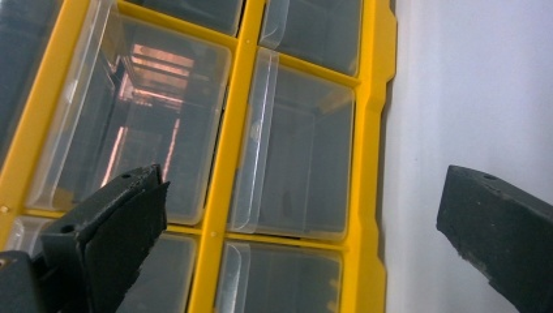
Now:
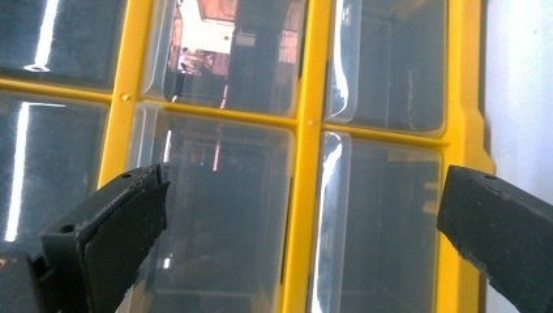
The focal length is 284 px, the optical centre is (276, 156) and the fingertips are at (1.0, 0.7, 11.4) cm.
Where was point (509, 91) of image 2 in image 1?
[398, 207]
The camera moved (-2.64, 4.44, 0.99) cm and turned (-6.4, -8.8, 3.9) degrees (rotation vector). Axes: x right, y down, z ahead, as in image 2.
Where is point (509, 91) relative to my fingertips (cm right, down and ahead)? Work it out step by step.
In image 1: (398, 207)
Lens distortion: small
Without the rotation = (398, 207) rotated by (6.4, 8.8, -3.9) degrees = (454, 167)
Parallax in y = 167 - 91 = 76 px
Pixels from centre = 167 - 156 = 11 px
Depth = (focal length × move down - pixels from centre × move ahead) / parallax = (284 × 4.44 - 11 × 0.99) / 76 = (1260.96 - 10.89) / 76 = 1250.07 / 76 = 16.4 cm
Right of the camera ≈ 13.6 cm
Down from the camera ≈ -3.8 cm
From the fingertips = (right, down, depth) - fingertips = (13.6, -3.8, 16.4) - (1.0, 0.7, 11.4) = (12.6, -4.5, 5.0) cm
Between the fingers? no
